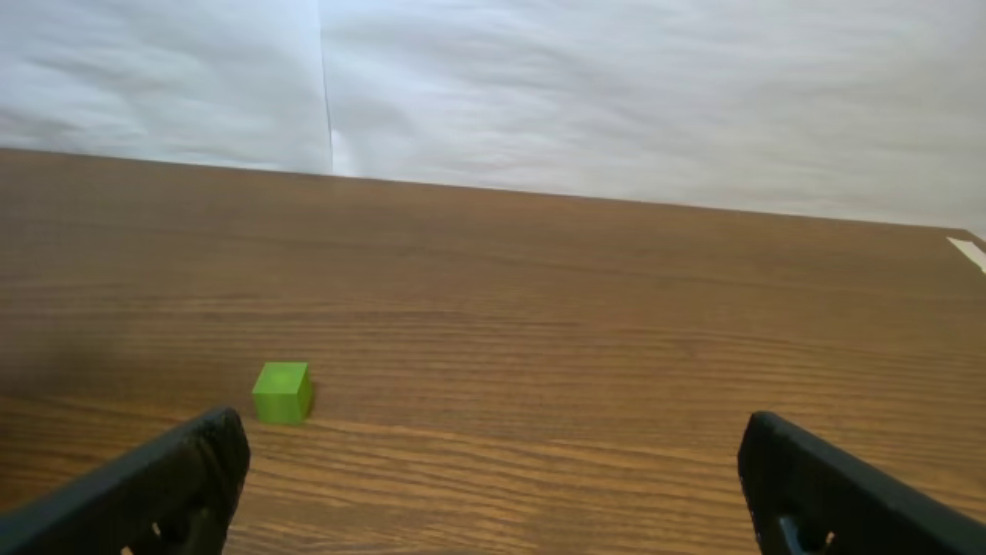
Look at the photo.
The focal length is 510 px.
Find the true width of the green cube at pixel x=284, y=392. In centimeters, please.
3.5 cm

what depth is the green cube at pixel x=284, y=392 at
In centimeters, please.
29.9 cm

